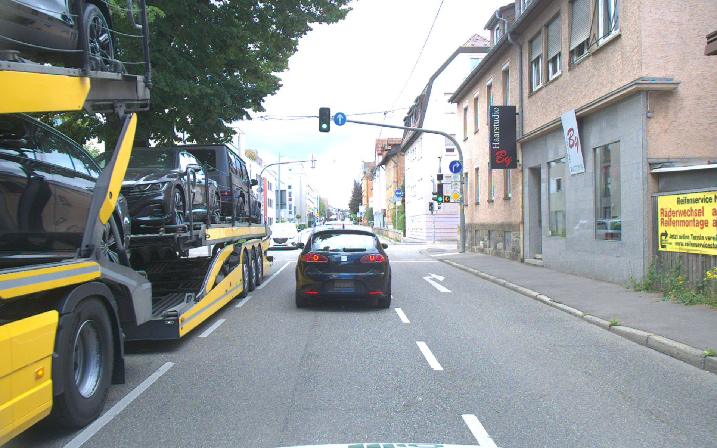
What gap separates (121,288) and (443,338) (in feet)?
13.9

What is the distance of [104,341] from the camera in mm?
5352

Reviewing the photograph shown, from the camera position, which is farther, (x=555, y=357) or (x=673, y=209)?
(x=673, y=209)

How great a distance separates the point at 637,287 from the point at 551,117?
6.65m

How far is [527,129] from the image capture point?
1936 cm

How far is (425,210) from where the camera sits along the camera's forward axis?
142 ft

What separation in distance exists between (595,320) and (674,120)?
16.0ft

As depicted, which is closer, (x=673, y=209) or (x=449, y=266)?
(x=673, y=209)

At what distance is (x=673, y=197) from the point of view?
1130 centimetres

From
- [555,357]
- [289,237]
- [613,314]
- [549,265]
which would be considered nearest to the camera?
[555,357]

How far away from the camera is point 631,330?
847 centimetres

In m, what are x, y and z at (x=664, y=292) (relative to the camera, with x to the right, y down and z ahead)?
(5.62, 1.29, 11.29)

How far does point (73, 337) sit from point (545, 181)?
50.5 ft

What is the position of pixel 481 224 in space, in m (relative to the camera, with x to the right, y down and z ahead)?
(4.99, 0.16, 25.79)

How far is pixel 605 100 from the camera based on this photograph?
1330cm

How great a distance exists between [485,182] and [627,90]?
508 inches

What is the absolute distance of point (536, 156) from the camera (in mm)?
18530

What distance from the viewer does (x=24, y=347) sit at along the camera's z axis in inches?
146

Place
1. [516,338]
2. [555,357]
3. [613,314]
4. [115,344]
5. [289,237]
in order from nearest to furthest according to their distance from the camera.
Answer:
[115,344]
[555,357]
[516,338]
[613,314]
[289,237]

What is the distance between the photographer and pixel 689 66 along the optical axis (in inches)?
476

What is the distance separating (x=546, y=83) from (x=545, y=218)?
3.74 meters

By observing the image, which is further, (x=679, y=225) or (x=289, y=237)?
(x=289, y=237)

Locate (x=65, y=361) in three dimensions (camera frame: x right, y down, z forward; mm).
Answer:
(-2132, 961, 4307)
